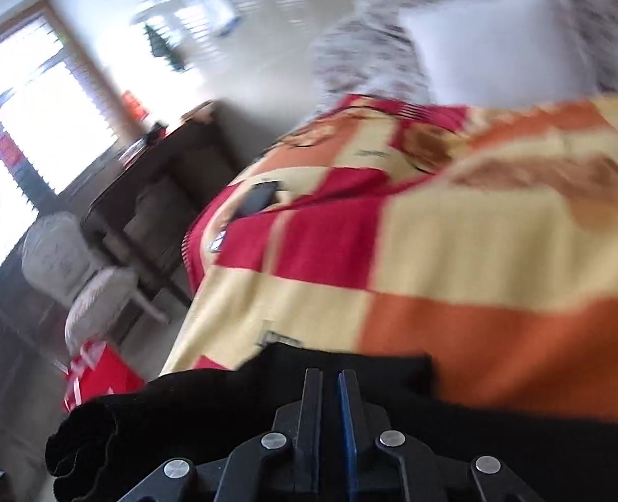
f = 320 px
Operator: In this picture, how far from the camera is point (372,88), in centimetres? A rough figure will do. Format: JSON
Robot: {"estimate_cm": 78}
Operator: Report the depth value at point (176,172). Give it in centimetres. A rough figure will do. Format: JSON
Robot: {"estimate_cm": 233}
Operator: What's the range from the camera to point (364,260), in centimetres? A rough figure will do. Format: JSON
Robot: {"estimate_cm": 23}
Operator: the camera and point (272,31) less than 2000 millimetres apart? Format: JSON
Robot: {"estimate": true}
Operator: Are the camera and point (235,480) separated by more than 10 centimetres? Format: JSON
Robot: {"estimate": false}
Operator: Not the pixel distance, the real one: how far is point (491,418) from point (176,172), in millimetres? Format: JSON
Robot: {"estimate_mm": 2602}
